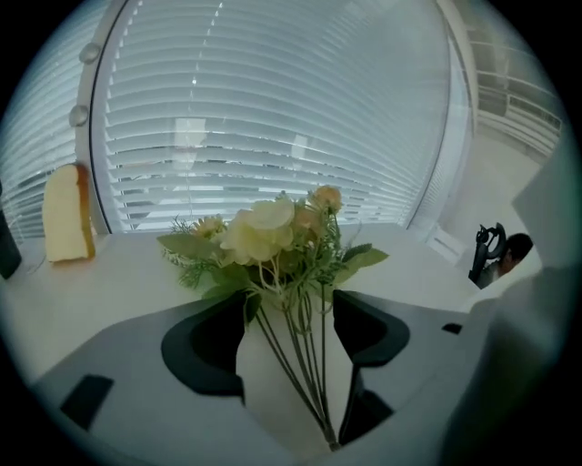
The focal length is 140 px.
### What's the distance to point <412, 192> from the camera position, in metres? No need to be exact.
It's 0.50 metres away.

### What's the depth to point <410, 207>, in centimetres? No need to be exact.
Roughly 56 centimetres from the viewpoint.

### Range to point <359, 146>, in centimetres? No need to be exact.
Around 29 centimetres.

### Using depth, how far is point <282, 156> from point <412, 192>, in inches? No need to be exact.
Just about 25 inches.

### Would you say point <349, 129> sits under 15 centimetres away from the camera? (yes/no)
no

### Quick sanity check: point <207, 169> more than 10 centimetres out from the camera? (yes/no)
yes

